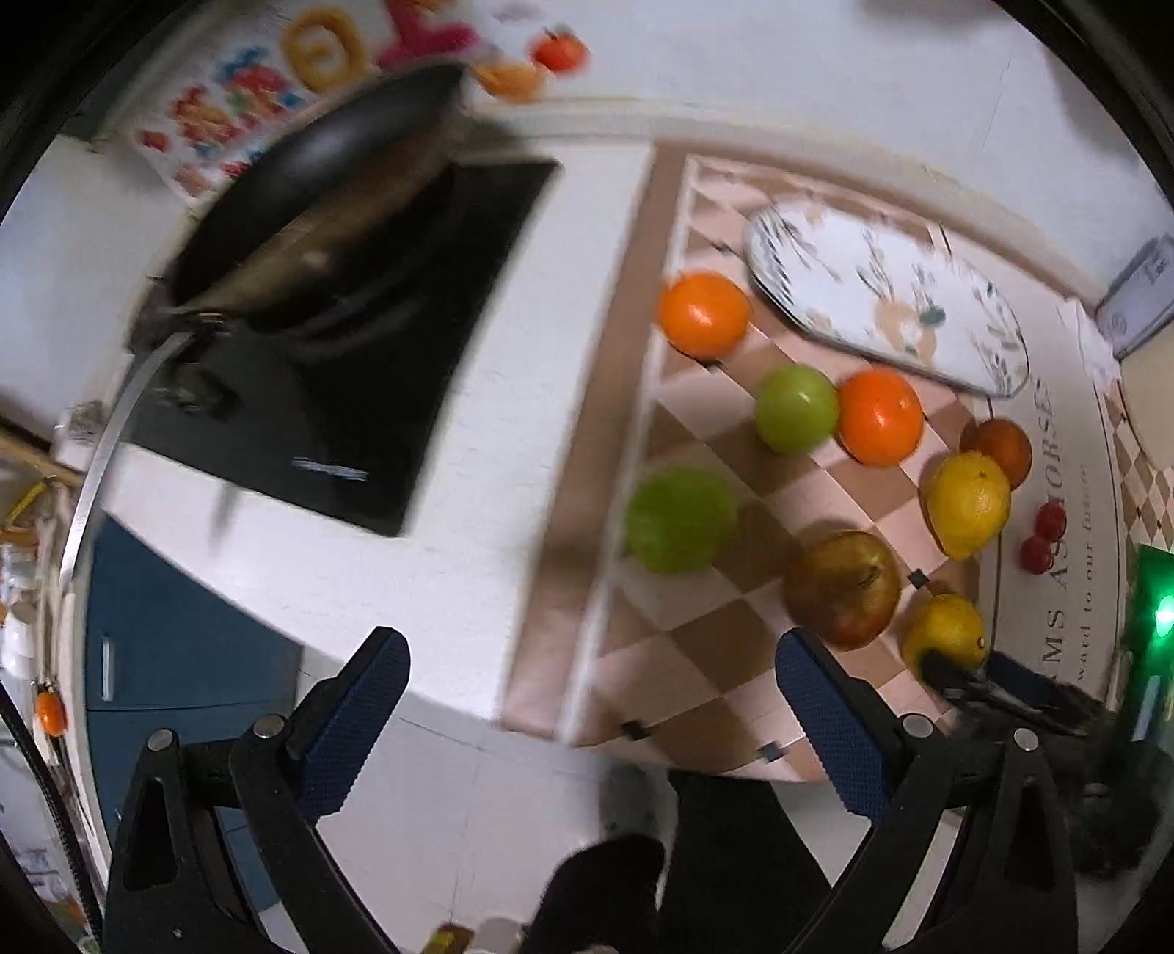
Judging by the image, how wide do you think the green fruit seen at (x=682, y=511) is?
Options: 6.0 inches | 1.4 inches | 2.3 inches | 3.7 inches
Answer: 2.3 inches
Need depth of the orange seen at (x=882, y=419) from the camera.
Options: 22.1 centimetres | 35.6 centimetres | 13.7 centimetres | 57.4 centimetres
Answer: 22.1 centimetres
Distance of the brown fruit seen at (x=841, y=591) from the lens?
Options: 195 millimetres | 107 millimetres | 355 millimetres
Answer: 195 millimetres
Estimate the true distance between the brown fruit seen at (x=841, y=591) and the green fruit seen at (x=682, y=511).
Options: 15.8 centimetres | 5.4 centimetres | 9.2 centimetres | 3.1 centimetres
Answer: 9.2 centimetres
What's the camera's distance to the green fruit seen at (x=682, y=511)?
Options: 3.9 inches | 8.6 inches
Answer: 8.6 inches
